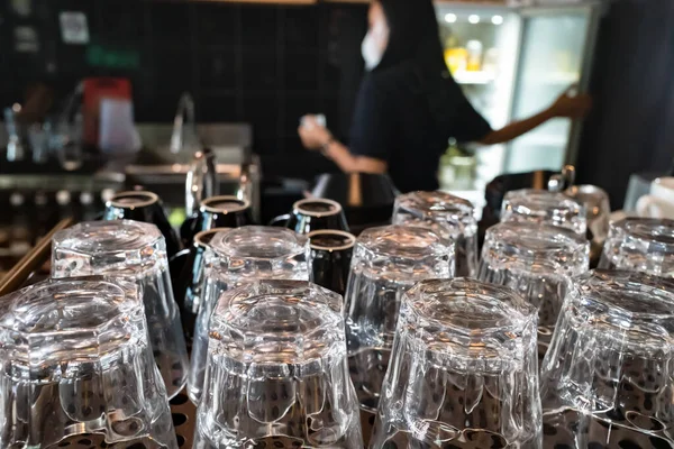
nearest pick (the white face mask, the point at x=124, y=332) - the point at x=124, y=332
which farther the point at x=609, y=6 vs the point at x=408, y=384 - the point at x=609, y=6
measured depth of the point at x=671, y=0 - 2.46 meters
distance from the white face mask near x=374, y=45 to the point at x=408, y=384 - 1.48 meters
